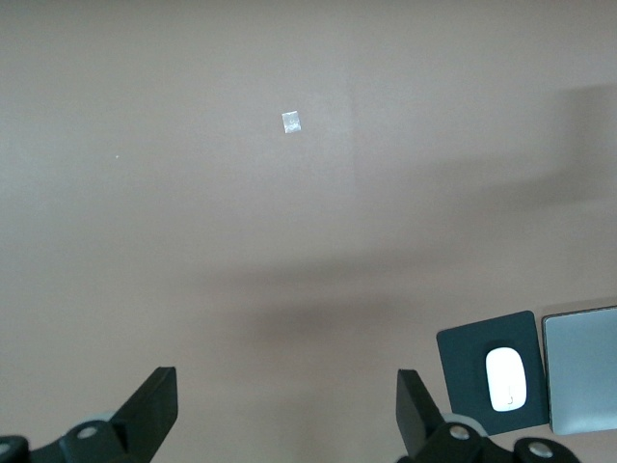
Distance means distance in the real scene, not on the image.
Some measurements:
I want to know how far the spot at (x=60, y=64) is from the spot at (x=244, y=266).
About 41.9 cm
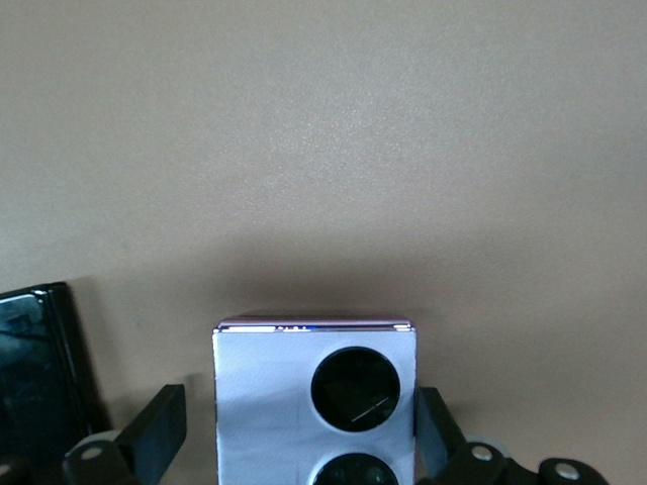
I want to know how far the spot at (x=223, y=100) is from the spot at (x=615, y=459).
About 21.3 cm
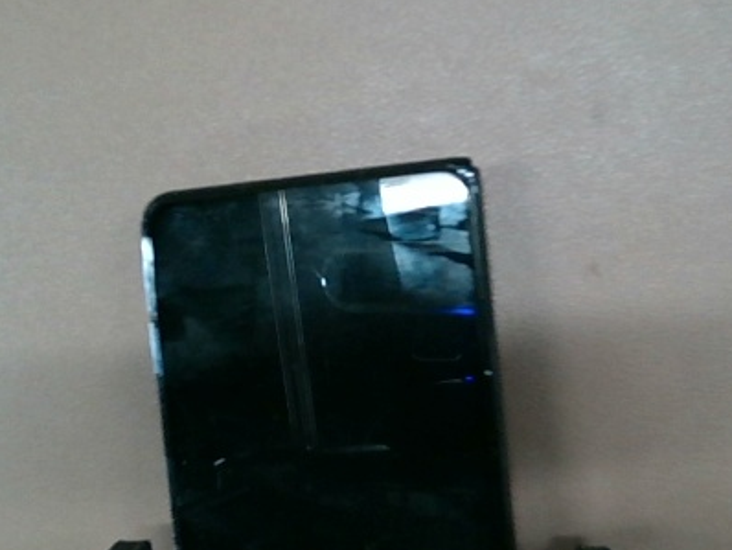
I want to know how far the spot at (x=541, y=482) is from the spot at (x=50, y=298).
About 11.6 cm
